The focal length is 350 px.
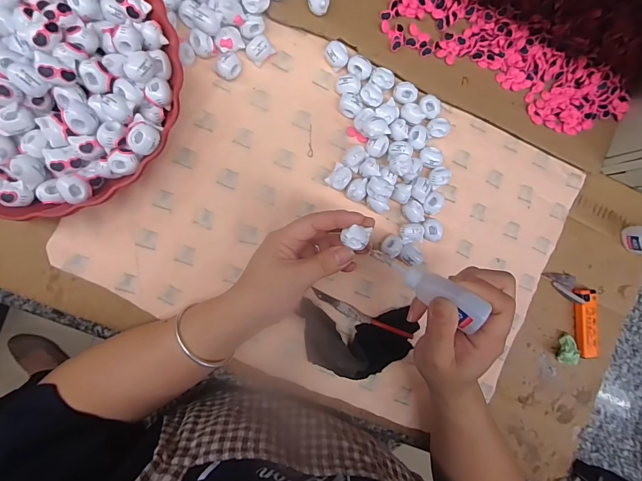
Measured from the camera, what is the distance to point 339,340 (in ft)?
1.225

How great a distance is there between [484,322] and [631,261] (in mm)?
321

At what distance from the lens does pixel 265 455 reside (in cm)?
27.4

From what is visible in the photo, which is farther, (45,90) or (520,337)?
(520,337)

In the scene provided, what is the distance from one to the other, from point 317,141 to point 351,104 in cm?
5.0

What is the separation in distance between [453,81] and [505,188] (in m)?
0.132

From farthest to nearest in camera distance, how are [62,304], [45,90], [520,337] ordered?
[520,337], [62,304], [45,90]

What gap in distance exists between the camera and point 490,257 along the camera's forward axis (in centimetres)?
39.9

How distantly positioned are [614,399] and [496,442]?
0.207m

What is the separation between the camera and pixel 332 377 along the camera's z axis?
0.370m

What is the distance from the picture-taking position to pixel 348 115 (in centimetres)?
36.0

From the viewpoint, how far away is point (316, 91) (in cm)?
36.4

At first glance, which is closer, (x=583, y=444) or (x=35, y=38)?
(x=35, y=38)

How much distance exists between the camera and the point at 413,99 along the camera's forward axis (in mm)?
364

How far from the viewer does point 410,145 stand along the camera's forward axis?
36.4 cm

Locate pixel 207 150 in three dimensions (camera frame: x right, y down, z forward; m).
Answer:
(-0.114, -0.090, 0.351)

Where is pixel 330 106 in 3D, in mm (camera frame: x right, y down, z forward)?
(10, -140, 367)

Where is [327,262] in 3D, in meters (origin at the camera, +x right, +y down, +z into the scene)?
(0.005, 0.018, 0.288)

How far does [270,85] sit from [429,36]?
17.2 centimetres

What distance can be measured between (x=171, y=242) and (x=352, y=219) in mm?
185

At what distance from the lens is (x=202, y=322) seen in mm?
289

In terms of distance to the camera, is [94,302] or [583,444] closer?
[94,302]

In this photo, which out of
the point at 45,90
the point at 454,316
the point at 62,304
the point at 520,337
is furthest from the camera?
the point at 520,337
